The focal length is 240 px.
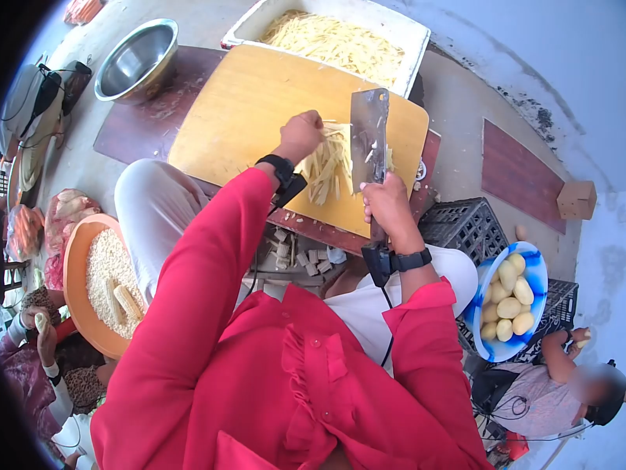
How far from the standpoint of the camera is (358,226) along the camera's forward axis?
54.0 centimetres

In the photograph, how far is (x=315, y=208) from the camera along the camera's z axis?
1.764ft

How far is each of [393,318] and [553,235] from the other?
4.933ft

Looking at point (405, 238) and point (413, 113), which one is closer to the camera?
point (405, 238)

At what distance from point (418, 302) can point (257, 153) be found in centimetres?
47.0

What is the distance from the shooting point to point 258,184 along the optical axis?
1.098 feet

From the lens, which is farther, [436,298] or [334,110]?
[334,110]

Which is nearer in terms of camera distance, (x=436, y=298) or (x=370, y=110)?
(x=436, y=298)

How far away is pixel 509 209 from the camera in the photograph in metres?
0.888

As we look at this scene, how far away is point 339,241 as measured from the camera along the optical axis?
0.549 meters

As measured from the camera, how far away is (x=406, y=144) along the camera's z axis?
21.15 inches

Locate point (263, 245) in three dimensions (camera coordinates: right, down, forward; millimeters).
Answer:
(-168, 35, 797)

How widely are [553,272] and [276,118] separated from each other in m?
1.737

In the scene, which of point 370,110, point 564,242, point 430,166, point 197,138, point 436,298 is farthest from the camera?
point 564,242

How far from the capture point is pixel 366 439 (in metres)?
0.159

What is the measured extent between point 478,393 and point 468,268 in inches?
29.10

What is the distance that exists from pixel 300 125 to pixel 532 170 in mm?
1363

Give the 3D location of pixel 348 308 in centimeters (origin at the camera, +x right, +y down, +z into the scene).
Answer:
(6.5, 14.1, 44.0)

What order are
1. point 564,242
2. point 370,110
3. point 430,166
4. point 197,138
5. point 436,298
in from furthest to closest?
1. point 564,242
2. point 430,166
3. point 197,138
4. point 370,110
5. point 436,298

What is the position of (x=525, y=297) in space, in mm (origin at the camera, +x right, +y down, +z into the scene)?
(638, 192, 499)

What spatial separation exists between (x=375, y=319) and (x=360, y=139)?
0.326 m

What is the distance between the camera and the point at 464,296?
0.362 m

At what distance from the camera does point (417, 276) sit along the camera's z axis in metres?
0.329
